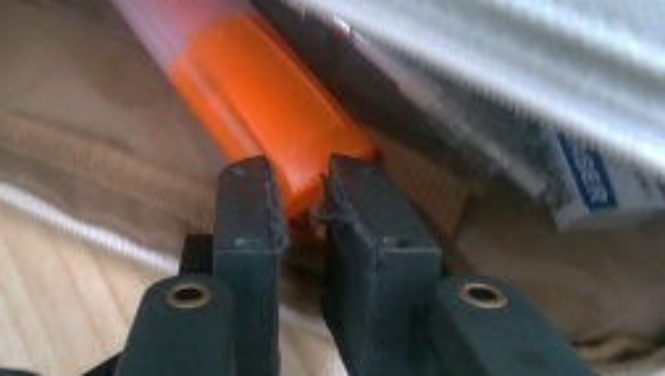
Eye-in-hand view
(1) From the camera, how far is point 6,80? (Unit: centimeters) A rough figure will do. Number only.
Solution: 12
(2) How far does point 647,227 lie from the point of view of this shot? (Unit: centimeters) A rough figure will do. Number only.
Solution: 13
(3) What is the range offset of point 106,56 behind point 22,314? (Unit: centimeters) A rough figure will do. Number only.
Solution: 2
